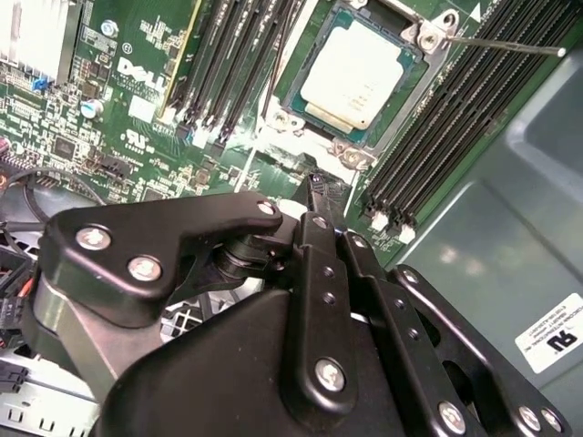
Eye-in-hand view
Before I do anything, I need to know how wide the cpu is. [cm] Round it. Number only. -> 4
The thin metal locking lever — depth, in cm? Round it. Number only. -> 14
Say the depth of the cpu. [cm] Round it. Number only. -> 18
